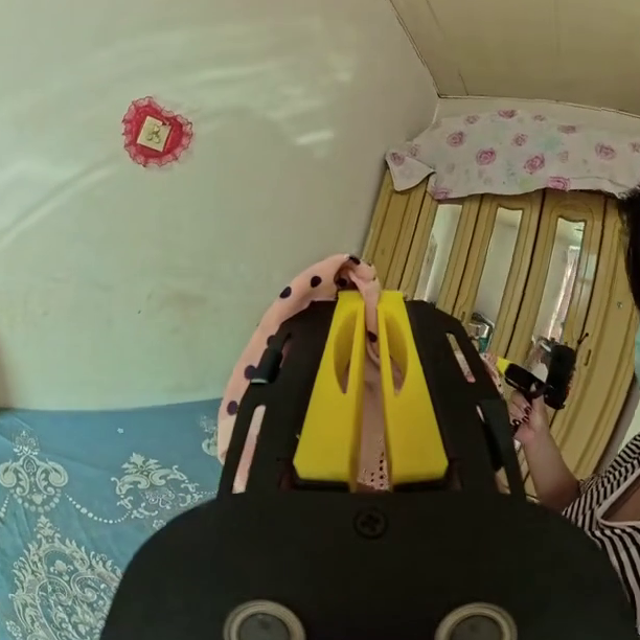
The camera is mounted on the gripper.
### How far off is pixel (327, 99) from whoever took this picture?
5.1 ft

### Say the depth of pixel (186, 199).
4.0 ft

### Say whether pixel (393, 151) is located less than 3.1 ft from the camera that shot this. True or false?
False

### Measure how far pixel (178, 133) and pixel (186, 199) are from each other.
1.0 ft

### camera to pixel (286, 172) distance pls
5.1 ft

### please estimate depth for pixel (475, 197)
5.7 ft

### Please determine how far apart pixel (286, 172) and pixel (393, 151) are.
3.5 ft

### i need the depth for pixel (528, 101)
6.3 ft

